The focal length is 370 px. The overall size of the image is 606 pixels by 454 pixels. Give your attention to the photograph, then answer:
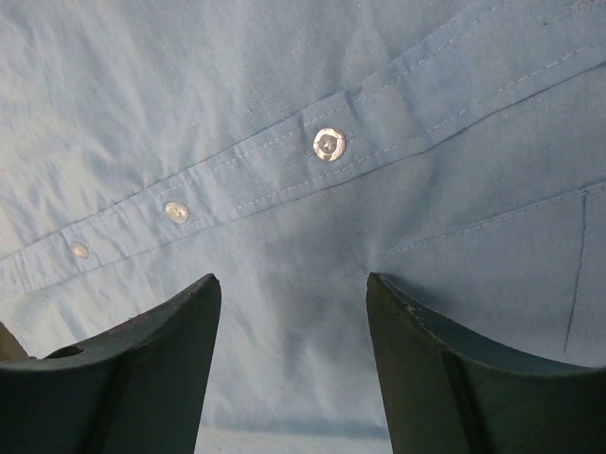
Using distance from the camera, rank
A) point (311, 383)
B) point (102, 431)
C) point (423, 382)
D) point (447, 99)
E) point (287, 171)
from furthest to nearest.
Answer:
point (311, 383) > point (287, 171) > point (447, 99) > point (423, 382) > point (102, 431)

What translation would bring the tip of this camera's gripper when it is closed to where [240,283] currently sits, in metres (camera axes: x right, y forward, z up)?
(-0.024, 0.016, -0.003)

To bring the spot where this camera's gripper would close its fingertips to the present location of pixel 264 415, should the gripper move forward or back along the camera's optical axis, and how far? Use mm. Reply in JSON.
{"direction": "forward", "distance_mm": 45}

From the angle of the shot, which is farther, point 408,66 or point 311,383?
point 311,383

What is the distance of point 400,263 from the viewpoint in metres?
0.128

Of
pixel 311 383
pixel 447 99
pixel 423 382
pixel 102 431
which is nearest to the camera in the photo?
pixel 102 431

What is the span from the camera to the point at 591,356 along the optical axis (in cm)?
11.6

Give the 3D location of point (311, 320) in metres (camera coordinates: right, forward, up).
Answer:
(0.004, 0.157, -0.038)

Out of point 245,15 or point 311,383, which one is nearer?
point 245,15

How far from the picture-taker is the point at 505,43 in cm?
9.4

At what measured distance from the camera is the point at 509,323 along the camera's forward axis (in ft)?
0.394

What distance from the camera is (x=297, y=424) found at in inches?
7.30

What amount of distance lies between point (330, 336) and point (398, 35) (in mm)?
113

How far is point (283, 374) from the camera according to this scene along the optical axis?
17.5 cm

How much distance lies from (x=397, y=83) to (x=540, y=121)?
40 mm

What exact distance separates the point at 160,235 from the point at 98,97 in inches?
2.67

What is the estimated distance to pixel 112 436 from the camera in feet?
0.209

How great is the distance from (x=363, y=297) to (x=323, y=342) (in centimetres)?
3.2

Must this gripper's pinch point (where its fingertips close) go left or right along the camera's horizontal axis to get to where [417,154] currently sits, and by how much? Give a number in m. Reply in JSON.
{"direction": "right", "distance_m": 0.038}

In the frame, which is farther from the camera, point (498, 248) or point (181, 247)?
point (181, 247)

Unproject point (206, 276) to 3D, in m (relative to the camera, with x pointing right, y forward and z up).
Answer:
(-0.035, 0.136, -0.017)

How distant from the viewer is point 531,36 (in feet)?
0.301

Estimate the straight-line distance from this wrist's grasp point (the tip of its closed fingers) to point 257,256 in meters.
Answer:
0.019

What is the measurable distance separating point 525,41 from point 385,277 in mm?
81

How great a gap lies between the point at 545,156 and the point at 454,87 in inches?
1.22

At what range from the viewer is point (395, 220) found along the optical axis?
4.83 inches

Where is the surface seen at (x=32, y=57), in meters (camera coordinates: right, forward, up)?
(-0.131, 0.178, 0.084)
